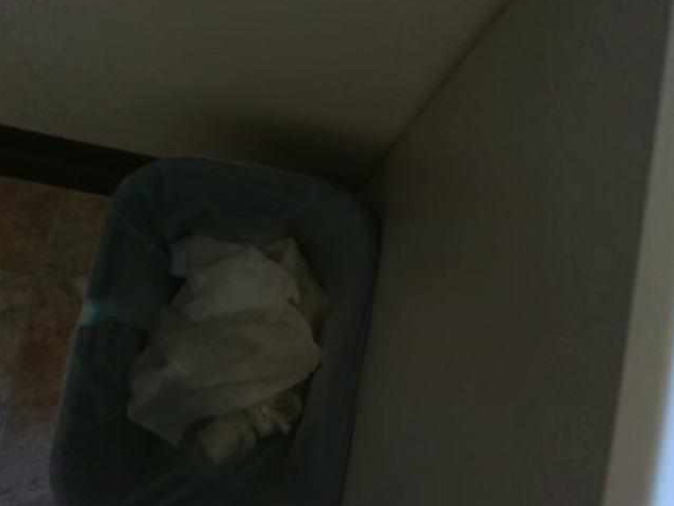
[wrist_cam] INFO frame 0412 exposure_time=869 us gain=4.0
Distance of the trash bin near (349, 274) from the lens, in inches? 26.9
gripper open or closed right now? Can't tell, no gripper fingers are clearly visible in this photo.
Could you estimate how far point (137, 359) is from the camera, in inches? 29.5
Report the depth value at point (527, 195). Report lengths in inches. 12.0
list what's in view A lined bin with crumpled whitish paper or cloth-like material in it, a wall with a dark baseboard, a brownish floor and a flat grey panel.
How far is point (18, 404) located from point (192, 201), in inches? 19.4
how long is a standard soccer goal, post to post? 7.32 m (8 yards)
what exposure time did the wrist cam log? 869 us
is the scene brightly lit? No, it's quite dark.
